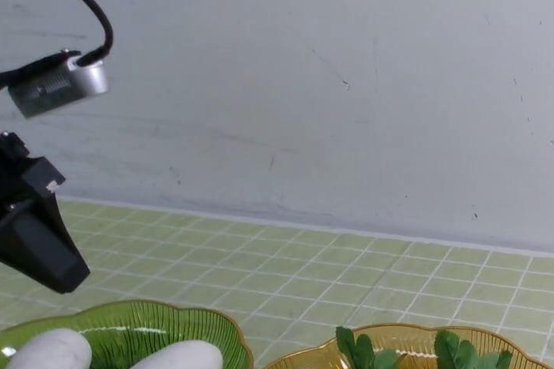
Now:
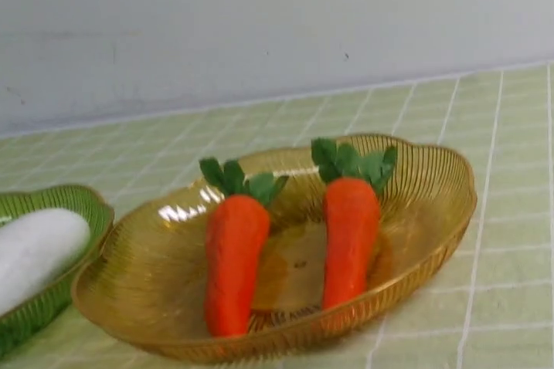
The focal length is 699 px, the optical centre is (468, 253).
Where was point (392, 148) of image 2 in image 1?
[507, 353]
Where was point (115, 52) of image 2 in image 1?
[273, 164]
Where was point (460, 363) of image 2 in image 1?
out of view
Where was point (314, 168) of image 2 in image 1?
[433, 355]
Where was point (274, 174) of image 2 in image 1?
[397, 352]
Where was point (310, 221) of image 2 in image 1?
out of view
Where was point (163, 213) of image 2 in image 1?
out of view
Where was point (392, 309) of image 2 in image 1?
out of view
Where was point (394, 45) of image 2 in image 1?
[521, 218]
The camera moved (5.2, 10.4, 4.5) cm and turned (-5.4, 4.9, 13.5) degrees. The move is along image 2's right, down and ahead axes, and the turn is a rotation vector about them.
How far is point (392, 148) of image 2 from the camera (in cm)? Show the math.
Match in image 1: (507, 353)
Lens distortion: small
With the camera's turn undone = (507, 353) rotated by (5.4, -4.9, -13.5) degrees = (462, 282)
Disparity in y = 282 - 148 = 134 px
Pixels from centre = 282 - 253 = 29 px
Depth = (focal length * move down - pixels from centre * move ahead) / disparity = (699 * 10.4 - 29 * 4.5) / 134 = (7269.6 - 130.5) / 134 = 7139.1 / 134 = 53.3 cm
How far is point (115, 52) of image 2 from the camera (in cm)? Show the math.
Match in image 1: (273, 164)
Lens distortion: small
With the camera's turn undone = (273, 164) rotated by (5.4, -4.9, -13.5) degrees = (180, 151)
Disparity in y = 151 - 52 = 99 px
Pixels from centre = 151 - 253 = -102 px
Depth = (focal length * move down - pixels from centre * move ahead) / disparity = (699 * 10.4 - (-102) * 4.5) / 99 = (7269.6 - (-459)) / 99 = 7728.6 / 99 = 78.1 cm
